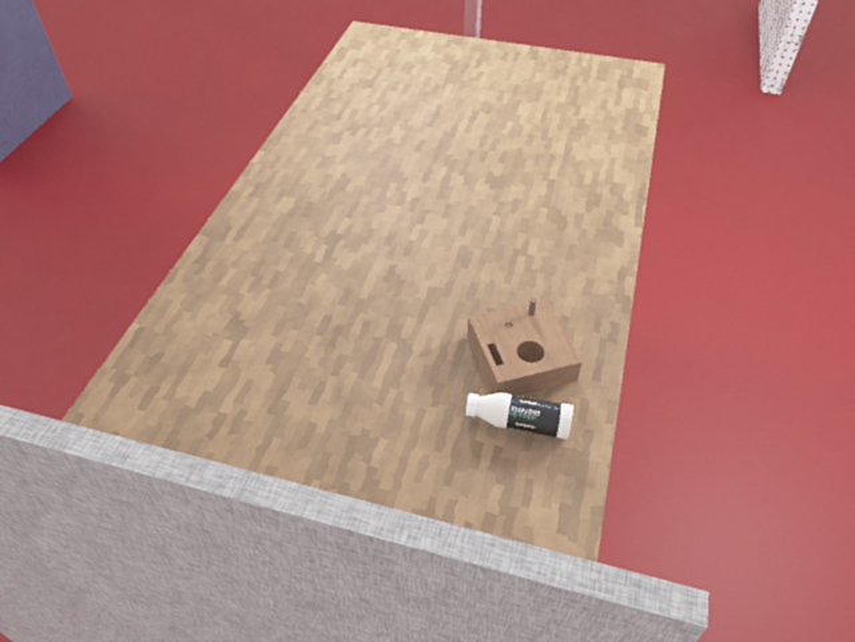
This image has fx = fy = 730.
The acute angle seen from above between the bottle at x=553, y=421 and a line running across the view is 12°.
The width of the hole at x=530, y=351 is 4.1 centimetres.
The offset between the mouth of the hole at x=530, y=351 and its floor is 3.1 centimetres.
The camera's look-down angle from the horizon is 49°.
